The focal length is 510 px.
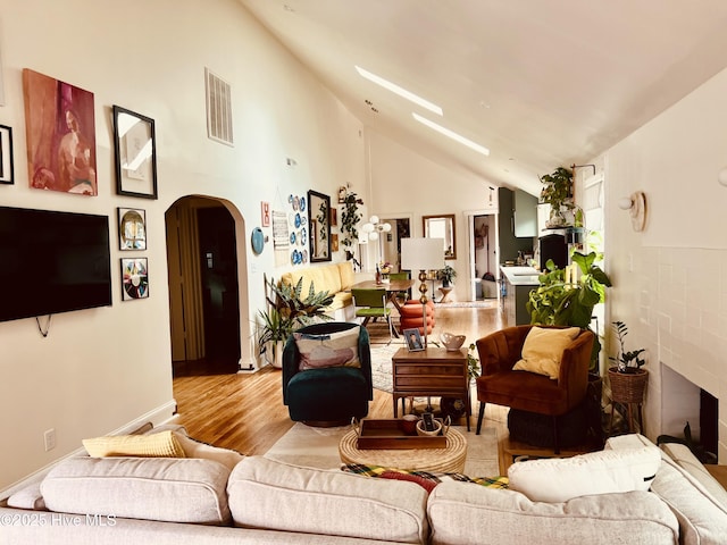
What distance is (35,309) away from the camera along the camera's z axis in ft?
10.2

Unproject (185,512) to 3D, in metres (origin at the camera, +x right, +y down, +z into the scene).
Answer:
(-0.51, 0.69, 1.46)

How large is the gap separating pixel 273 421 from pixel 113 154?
253 cm

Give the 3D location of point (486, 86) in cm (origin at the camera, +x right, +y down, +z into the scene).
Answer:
(98, -148, 404)

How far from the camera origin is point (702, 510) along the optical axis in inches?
51.8

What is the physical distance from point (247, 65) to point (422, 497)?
606cm

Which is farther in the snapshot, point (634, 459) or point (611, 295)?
point (611, 295)

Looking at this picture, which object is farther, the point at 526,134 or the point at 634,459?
the point at 526,134

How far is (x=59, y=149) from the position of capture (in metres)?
3.35

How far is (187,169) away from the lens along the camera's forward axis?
493cm

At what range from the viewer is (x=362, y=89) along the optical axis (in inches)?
301

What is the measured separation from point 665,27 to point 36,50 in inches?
138

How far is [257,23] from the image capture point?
659cm

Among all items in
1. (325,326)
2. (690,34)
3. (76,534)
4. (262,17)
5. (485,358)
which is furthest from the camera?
(262,17)

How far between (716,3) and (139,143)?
3.90m

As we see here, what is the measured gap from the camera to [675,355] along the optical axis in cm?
294

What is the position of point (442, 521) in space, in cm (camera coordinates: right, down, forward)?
(20, 64, 129)

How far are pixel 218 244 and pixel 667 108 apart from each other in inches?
211

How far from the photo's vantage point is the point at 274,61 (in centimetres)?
712

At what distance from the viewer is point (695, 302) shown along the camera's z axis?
2623mm

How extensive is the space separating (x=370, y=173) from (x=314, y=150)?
3.77 metres

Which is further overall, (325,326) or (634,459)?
(325,326)

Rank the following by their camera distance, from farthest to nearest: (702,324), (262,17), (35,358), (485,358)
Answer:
(262,17), (485,358), (35,358), (702,324)
